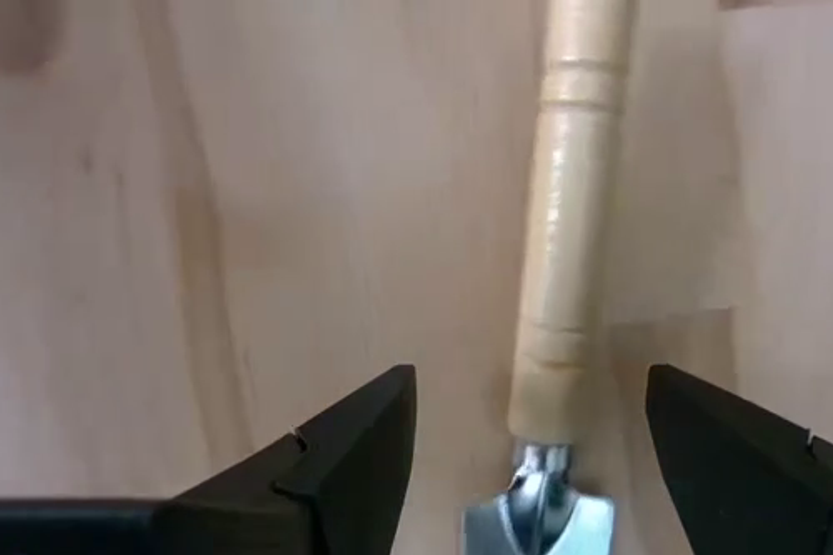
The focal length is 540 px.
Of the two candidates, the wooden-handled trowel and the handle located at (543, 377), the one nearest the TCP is the handle.
